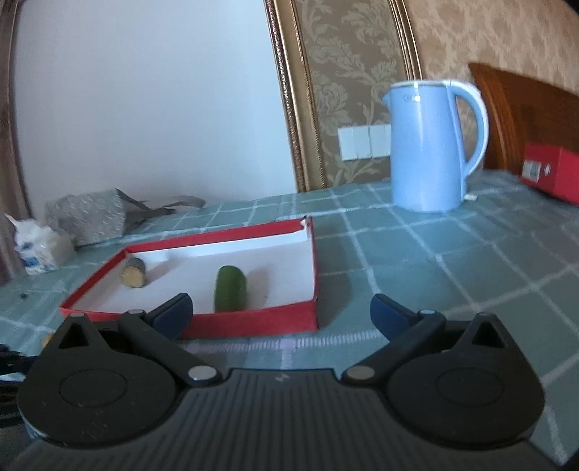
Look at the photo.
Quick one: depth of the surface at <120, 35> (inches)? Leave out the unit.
25.7
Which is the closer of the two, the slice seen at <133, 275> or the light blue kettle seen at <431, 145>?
slice
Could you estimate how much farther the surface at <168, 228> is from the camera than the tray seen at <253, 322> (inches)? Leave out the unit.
14.4
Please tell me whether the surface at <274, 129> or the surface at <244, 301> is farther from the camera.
surface at <274, 129>
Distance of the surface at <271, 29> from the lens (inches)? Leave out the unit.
22.9
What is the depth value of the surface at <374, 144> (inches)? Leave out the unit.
27.3
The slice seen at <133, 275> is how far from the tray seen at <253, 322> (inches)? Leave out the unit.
8.3
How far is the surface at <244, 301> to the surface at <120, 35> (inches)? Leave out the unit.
40.2
